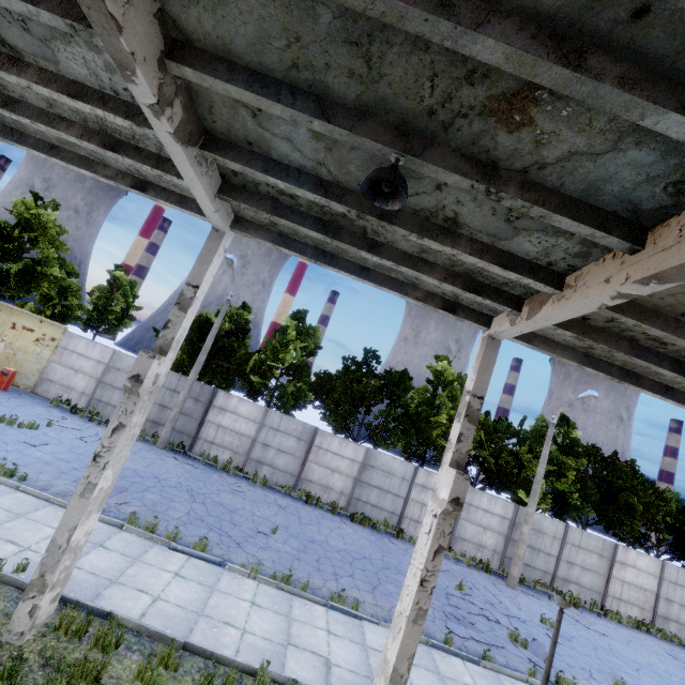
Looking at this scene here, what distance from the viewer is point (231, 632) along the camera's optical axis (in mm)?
7262

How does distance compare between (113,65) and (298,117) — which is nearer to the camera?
(298,117)

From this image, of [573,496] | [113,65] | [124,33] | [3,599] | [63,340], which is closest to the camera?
[124,33]

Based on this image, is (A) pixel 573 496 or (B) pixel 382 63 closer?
(B) pixel 382 63

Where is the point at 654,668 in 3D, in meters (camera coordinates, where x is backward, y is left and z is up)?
(-13.96, -12.72, -13.28)

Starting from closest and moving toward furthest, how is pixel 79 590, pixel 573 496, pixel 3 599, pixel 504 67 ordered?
pixel 504 67 → pixel 3 599 → pixel 79 590 → pixel 573 496

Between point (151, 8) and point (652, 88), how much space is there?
4.50m

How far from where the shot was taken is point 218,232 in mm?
6895

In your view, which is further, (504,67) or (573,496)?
(573,496)

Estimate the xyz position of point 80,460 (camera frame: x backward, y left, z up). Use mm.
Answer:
(-12641, 9658, -4365)

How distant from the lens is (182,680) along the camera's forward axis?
5.79 metres

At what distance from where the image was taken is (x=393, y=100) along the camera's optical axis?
3.55 metres

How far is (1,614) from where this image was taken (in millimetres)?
5711

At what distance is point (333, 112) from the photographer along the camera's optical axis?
379 cm

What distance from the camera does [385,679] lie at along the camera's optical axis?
5758 millimetres

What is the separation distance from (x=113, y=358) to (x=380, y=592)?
17.5 meters

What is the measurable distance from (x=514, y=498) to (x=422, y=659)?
734 inches

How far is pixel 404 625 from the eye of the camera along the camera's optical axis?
5.84 meters

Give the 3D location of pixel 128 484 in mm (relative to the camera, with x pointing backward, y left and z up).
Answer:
(-12250, 7637, -5072)

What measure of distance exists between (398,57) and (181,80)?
2699 millimetres

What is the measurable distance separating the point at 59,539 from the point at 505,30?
8.64m

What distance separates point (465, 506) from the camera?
19.2 m

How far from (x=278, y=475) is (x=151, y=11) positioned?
61.5 feet
